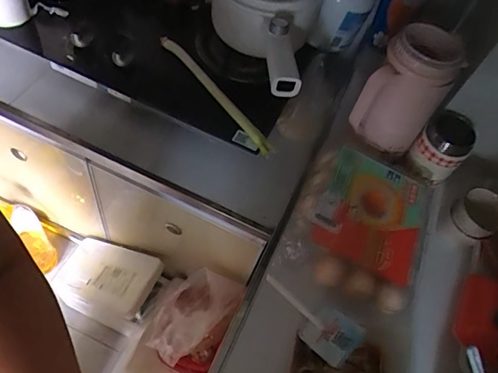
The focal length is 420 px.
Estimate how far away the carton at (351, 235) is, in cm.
63.4
